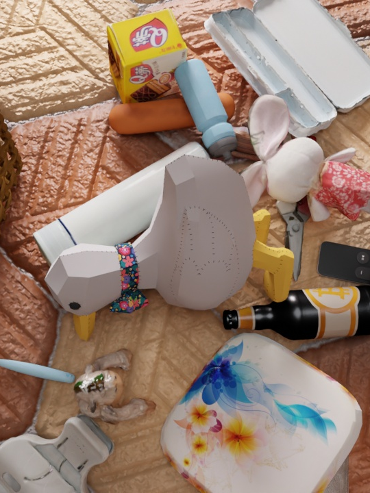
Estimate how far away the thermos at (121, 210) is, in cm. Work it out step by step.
Edges: (43, 253), (209, 156)
Real size across the view ≈ 23.3 cm
Apparent size = √((209 − 43)² + (253 − 156)²) = 192 px
Focal length ≈ 630 px
Depth = focal length × real size ÷ apparent size = 630 × 23.3 ÷ 192 = 76.5 cm
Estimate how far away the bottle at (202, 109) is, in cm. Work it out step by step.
Edges: (185, 61), (229, 158)
Real size across the view ≈ 13.0 cm
Apparent size = √((229 − 185)² + (158 − 61)²) = 107 px
Depth = focal length × real size ÷ apparent size = 630 × 13.0 ÷ 107 = 76.5 cm
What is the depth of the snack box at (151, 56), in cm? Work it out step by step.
Edges: (135, 17), (158, 98)
Real size across the view ≈ 10.6 cm
Apparent size = √((158 − 135)² + (98 − 17)²) = 84 px
Depth = focal length × real size ÷ apparent size = 630 × 10.6 ÷ 84 = 79.5 cm
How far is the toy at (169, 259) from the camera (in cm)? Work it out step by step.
Edges: (78, 334), (266, 210)
Real size across the view ≈ 25.0 cm
Apparent size = √((266 − 78)² + (334 − 210)²) = 225 px
Depth = focal length × real size ÷ apparent size = 630 × 25.0 ÷ 225 = 70.0 cm
